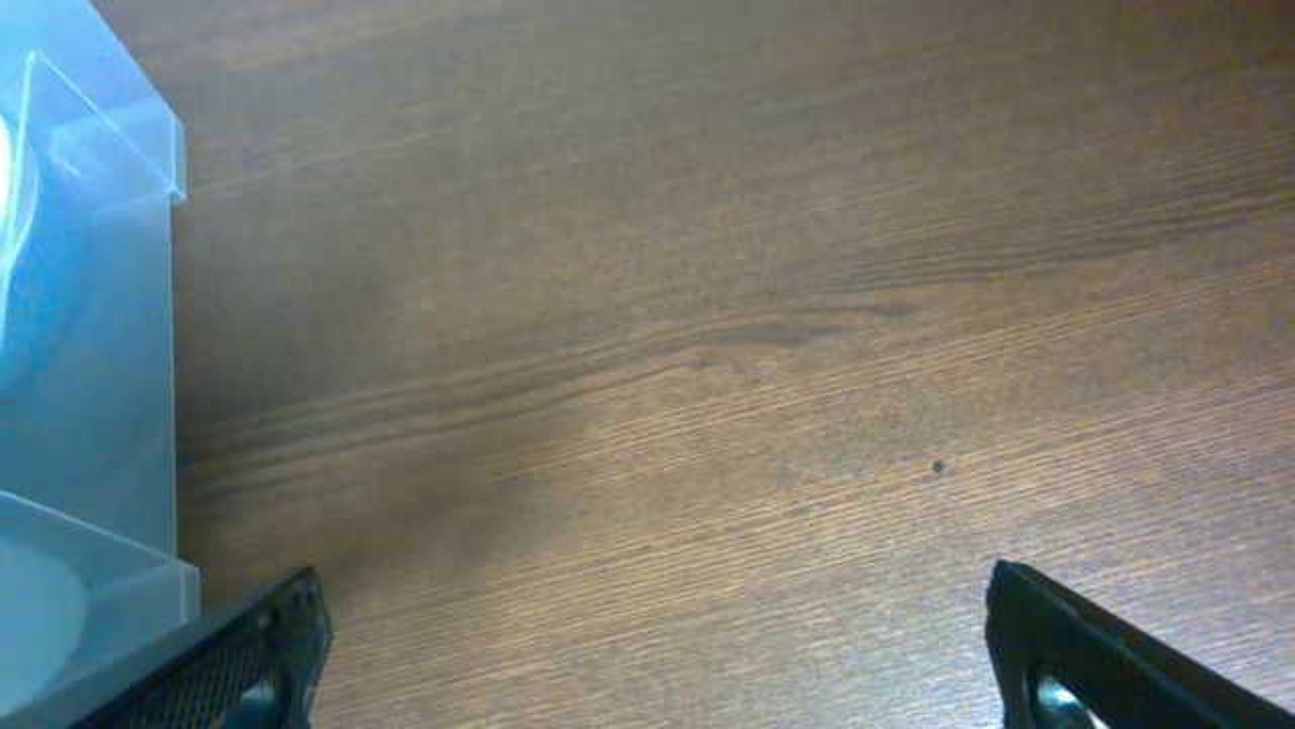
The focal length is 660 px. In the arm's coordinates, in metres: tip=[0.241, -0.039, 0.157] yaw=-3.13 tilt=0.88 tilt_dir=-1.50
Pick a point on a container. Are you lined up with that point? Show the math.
Container: pixel (96, 584)
Going straight down, the gripper lands at: (671, 651)
Error right in the picture ≈ -0.205 m
Error up in the picture ≈ 0.018 m
Picture right, in the arm's axes = (cos(yaw), sin(yaw)) = (cos(-3.13), sin(-3.13)) = (-1.000, -0.012)
Picture up, in the arm's axes = (-sin(yaw), cos(yaw)) = (0.012, -1.000)
Move = error right × picture right + error up × picture up = -0.205 × (-1.000, -0.012) + 0.018 × (0.012, -1.000) = (0.205, -0.016) m
New position = tip + move = (0.241, -0.039) + (0.205, -0.016) = (0.446, -0.055) m
Length of the move = √(0.205² + (-0.016)²) = 0.206 m
Lined up (within 0.02 m)? 0.206 ≥ 0.02, so no
